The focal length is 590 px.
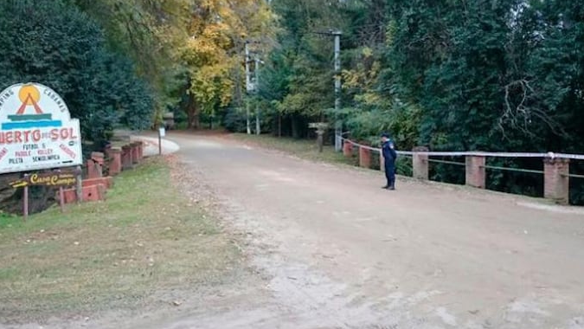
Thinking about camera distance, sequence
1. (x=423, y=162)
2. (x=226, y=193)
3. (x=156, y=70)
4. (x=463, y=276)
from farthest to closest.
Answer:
(x=156, y=70)
(x=423, y=162)
(x=226, y=193)
(x=463, y=276)

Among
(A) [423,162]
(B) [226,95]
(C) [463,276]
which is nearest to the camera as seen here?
(C) [463,276]

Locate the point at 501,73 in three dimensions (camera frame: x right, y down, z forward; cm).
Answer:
(569, -248, 1595)

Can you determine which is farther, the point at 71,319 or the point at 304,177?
the point at 304,177

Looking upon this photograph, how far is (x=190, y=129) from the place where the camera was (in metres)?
57.0

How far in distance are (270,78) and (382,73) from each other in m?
17.8

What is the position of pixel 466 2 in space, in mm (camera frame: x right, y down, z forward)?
(4823, -4477, 16214)

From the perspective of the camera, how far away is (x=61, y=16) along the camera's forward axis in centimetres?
1707

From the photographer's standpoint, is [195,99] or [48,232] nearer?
[48,232]

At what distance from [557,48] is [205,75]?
116 feet

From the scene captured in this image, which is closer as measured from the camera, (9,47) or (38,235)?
(38,235)

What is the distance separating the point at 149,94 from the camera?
76.0ft

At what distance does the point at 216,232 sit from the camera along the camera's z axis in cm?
884

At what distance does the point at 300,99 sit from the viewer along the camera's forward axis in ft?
106

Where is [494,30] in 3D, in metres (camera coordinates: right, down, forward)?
(5.33, -3.52, 15.46)

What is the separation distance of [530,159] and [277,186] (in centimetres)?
802

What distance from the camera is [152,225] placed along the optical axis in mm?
9423

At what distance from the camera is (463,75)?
16.3m

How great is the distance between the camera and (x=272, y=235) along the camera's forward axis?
341 inches

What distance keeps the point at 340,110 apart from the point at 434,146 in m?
7.50

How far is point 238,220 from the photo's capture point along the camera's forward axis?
9908mm

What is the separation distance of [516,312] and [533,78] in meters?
11.5

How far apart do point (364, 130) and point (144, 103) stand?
8421 mm
